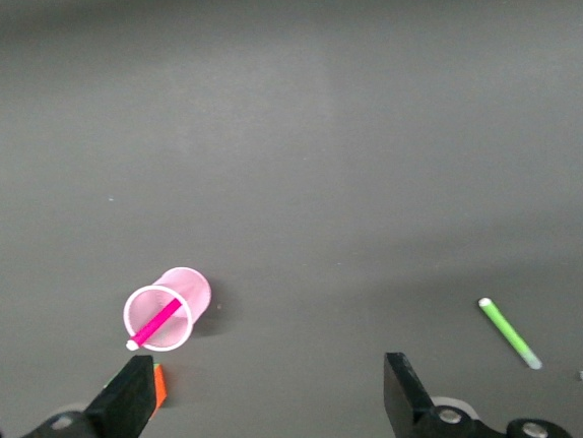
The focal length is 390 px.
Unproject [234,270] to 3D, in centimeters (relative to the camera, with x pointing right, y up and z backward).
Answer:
(-8.5, -7.7, -58.5)

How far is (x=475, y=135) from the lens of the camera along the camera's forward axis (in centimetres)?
52.6

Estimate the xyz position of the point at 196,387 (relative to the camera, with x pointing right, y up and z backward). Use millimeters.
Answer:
(-152, -270, -622)

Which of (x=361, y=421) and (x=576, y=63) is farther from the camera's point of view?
(x=361, y=421)

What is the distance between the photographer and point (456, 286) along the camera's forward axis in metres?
0.56

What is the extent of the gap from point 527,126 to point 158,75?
1.650ft

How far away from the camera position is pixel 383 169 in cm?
54.3

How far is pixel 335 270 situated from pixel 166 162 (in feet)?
0.95

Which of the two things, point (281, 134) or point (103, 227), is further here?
point (103, 227)

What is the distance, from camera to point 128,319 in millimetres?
508

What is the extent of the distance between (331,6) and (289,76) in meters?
0.10

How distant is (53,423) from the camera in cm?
10.2

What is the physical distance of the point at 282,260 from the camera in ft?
1.89

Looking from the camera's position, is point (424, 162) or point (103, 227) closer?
point (424, 162)

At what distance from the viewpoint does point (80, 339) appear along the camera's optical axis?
62.5 cm

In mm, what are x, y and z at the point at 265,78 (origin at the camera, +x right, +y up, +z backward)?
(-35, 189, -538)

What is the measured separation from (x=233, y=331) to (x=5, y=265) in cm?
37.4

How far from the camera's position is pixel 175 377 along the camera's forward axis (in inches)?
24.48

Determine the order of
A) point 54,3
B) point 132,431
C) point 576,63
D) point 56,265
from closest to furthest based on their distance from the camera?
point 132,431 < point 576,63 < point 54,3 < point 56,265

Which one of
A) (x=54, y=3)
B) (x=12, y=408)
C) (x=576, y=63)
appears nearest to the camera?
(x=576, y=63)

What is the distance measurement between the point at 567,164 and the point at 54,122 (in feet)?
2.35

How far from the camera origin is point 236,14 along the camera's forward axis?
1.734 feet

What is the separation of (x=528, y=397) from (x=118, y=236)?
0.66 metres
